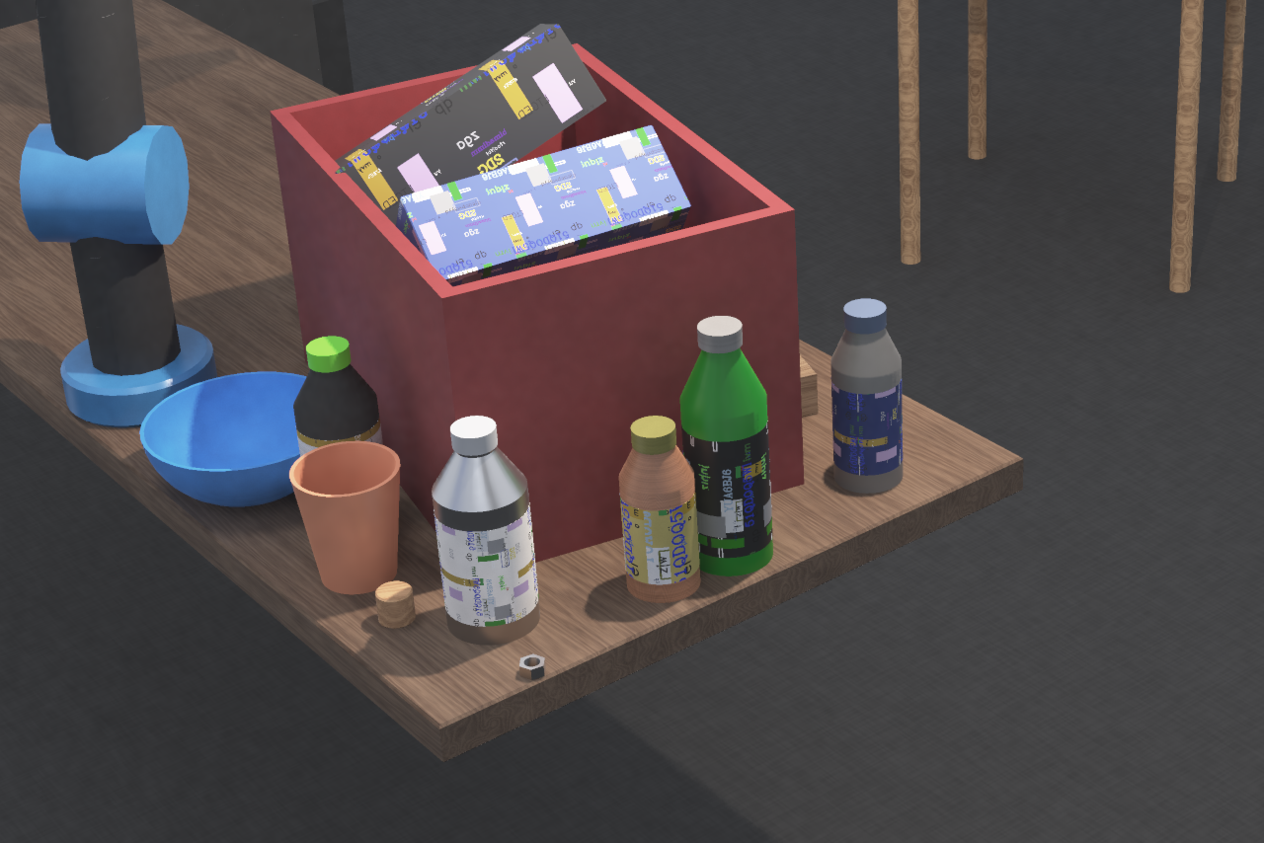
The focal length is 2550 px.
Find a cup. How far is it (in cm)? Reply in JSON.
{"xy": [351, 512], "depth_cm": 172.6}
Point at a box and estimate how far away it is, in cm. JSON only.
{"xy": [477, 120], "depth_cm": 187.6}
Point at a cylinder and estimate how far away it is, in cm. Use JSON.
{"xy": [395, 604], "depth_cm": 171.8}
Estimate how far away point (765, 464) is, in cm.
173.5
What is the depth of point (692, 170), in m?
1.87
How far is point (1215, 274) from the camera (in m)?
3.52
